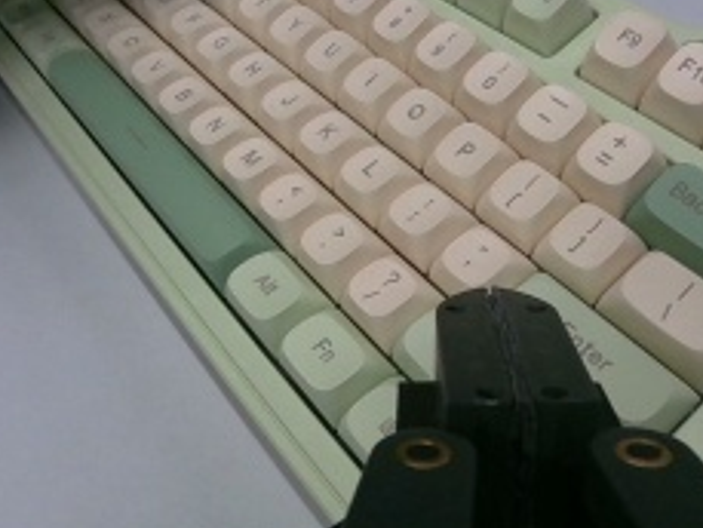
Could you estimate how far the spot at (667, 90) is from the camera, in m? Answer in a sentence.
It's roughly 0.144 m from the lens.
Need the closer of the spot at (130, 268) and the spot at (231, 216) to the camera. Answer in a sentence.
The spot at (231, 216) is the nearer one.
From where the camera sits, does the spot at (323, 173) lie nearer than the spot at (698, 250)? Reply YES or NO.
NO
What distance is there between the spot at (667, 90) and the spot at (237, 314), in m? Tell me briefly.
roughly 0.111 m
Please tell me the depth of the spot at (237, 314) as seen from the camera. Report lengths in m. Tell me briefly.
0.162 m from the camera.
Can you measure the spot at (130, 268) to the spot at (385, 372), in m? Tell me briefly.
~0.106 m
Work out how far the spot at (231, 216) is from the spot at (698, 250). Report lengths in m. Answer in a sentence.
The distance is about 0.109 m.
